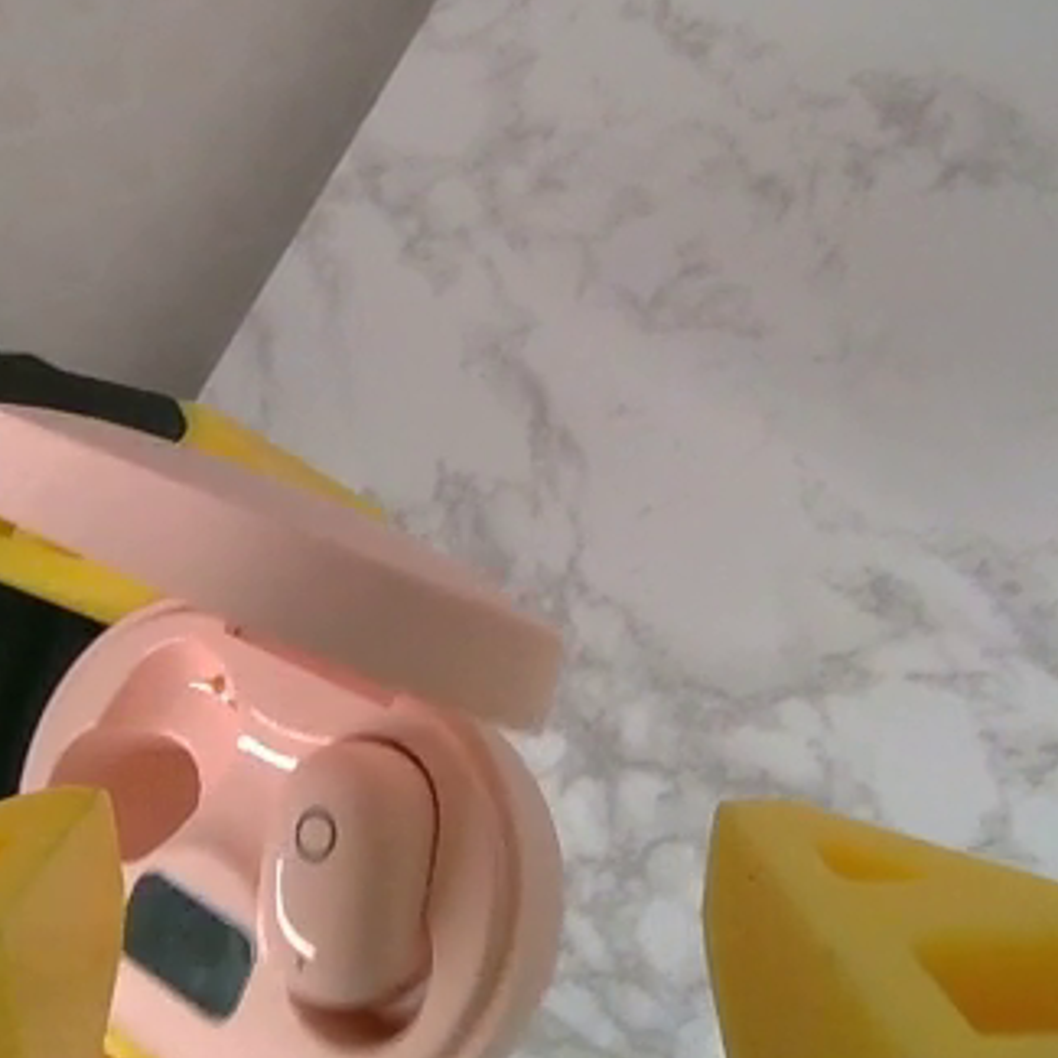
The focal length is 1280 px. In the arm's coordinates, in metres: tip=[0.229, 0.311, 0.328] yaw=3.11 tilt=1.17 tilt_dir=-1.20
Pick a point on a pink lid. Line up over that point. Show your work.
Pink lid: at (281, 561)
Spot straight below the gripper: (544, 859)
Gap right in the image ≈ 0.003 m
Gap up in the image ≈ 0.015 m
Image right, in the arm's axes = (cos(yaw), sin(yaw)) = (cos(3.11), sin(3.11)) = (-1.000, 0.032)
Image up, in the arm's axes = (-sin(yaw), cos(yaw)) = (-0.032, -1.000)
Move = gap right * image right + gap up * image up = 0.003 * (-1.000, 0.032) + 0.015 * (-0.032, -1.000) = (-0.003, -0.015) m
Goal = tip + move = (0.229, 0.311) + (-0.003, -0.015) = (0.226, 0.296) m
Distance to move = sqrt((-0.003)^2 + (-0.015)^2) = 0.015 m
Already lined up (within 0.02 m)? 0.015 < 0.02, so yes
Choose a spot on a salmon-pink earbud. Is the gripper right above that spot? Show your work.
Salmon-pink earbud: at (353, 848)
Spot straight below the gripper: (544, 859)
Gap right in the image ≈ -0.013 m
Gap up in the image ≈ 0.002 m
Image right, in the arm's axes = (cos(yaw), sin(yaw)) = (cos(3.11), sin(3.11)) = (-1.000, 0.032)
Image up, in the arm's axes = (-sin(yaw), cos(yaw)) = (-0.032, -1.000)
Move = gap right * image right + gap up * image up = -0.013 * (-1.000, 0.032) + 0.002 * (-0.032, -1.000) = (0.013, -0.002) m
Goal = tip + move = (0.229, 0.311) + (0.013, -0.002) = (0.242, 0.309) m
Distance to move = sqrt(0.013^2 + (-0.002)^2) = 0.013 m
Lined up (within 0.02 m)? 0.013 < 0.02, so yes
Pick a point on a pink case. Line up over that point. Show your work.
Pink case: at (310, 629)
Spot straight below the gripper: (544, 859)
Gap right in the image ≈ 0.003 m
Gap up in the image ≈ 0.011 m
Image right, in the arm's axes = (cos(yaw), sin(yaw)) = (cos(3.11), sin(3.11)) = (-1.000, 0.032)
Image up, in the arm's axes = (-sin(yaw), cos(yaw)) = (-0.032, -1.000)
Move = gap right * image right + gap up * image up = 0.003 * (-1.000, 0.032) + 0.011 * (-0.032, -1.000) = (-0.003, -0.011) m
Goal = tip + move = (0.229, 0.311) + (-0.003, -0.011) = (0.226, 0.300) m
Distance to move = sqrt((-0.003)^2 + (-0.011)^2) = 0.011 m
Already lined up (within 0.02 m)? 0.011 < 0.02, so yes
